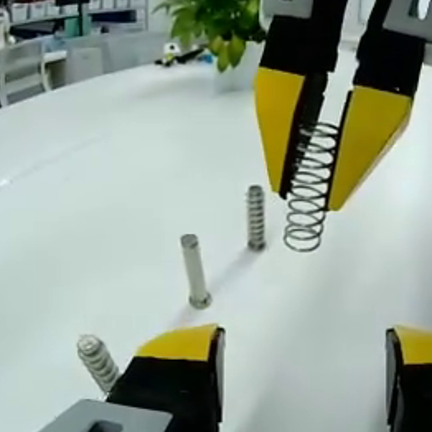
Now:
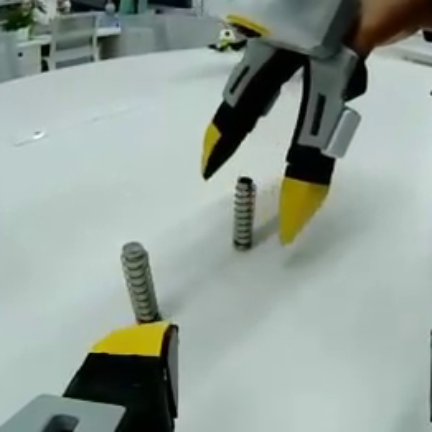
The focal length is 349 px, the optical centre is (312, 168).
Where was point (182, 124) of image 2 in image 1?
[131, 153]
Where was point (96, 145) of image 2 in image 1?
[45, 190]
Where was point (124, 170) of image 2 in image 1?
[76, 216]
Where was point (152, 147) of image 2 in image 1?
[102, 185]
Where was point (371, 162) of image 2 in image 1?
hidden
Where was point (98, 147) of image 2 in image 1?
[47, 192]
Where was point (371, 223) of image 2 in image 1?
[344, 243]
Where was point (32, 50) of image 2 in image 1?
out of view
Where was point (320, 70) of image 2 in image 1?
moved
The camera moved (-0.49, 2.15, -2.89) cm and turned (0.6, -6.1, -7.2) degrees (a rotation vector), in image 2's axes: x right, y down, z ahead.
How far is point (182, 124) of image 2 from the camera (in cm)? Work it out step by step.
Match in image 1: (131, 153)
Lens distortion: too large to triangulate
Depth by eye: about 50.9 cm
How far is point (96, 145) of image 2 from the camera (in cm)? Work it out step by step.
Match in image 1: (45, 190)
Lens distortion: too large to triangulate
Depth by eye: about 40.1 cm
